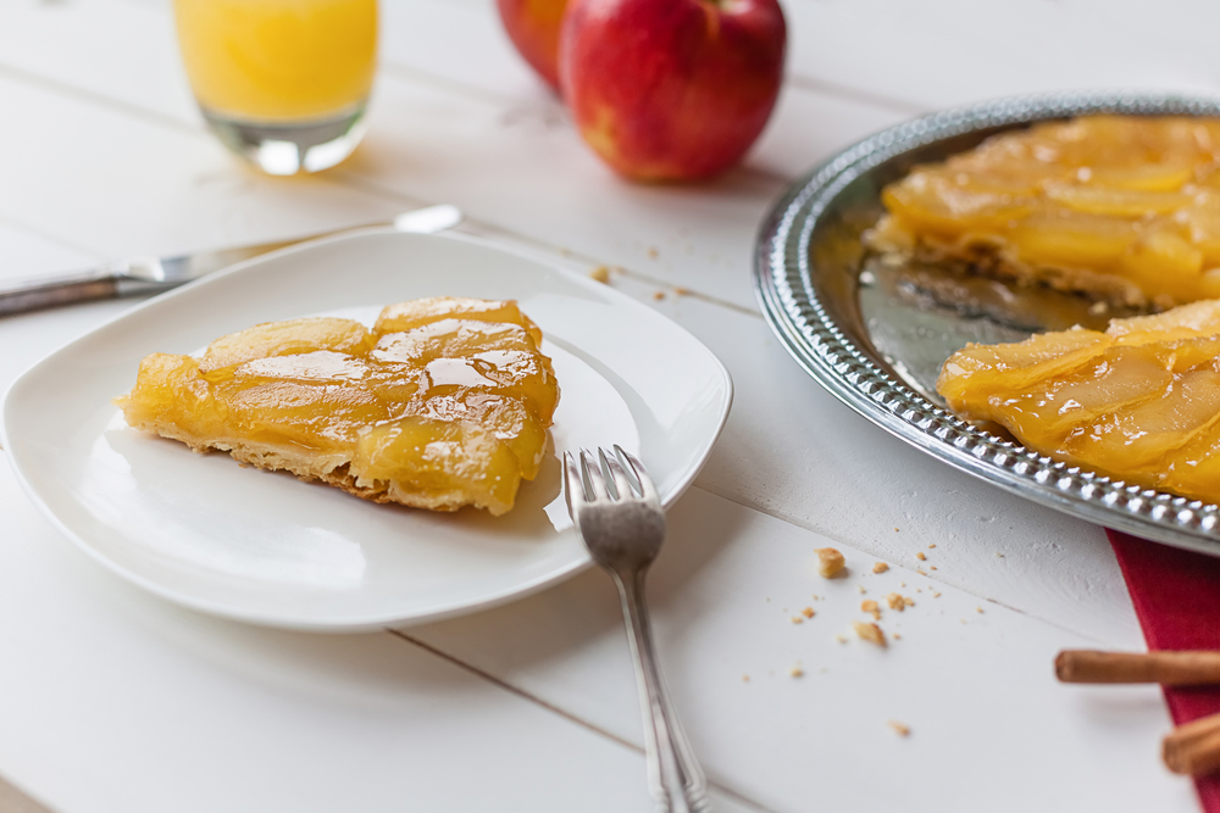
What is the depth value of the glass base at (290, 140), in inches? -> ~25.6 inches
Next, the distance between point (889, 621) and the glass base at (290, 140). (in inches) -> ~13.0 inches
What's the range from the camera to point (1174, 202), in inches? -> ~22.7 inches
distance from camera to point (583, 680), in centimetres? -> ~42.1 centimetres
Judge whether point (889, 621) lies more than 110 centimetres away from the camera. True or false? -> false
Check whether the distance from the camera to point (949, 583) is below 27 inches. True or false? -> true
